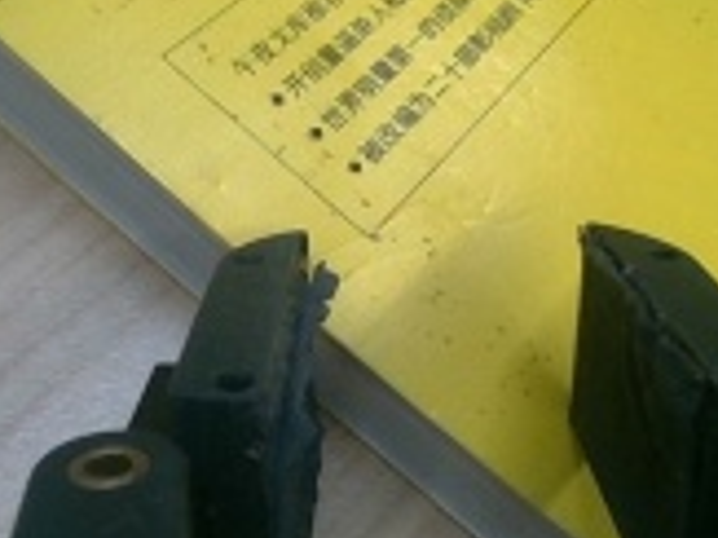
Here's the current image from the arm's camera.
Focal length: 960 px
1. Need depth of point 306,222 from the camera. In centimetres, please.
9.9 centimetres
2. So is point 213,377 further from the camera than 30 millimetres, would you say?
yes
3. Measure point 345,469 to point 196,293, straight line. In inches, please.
1.2 inches
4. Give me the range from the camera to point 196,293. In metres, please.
0.124 metres
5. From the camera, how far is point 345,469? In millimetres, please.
121 millimetres
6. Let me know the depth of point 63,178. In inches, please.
5.0 inches
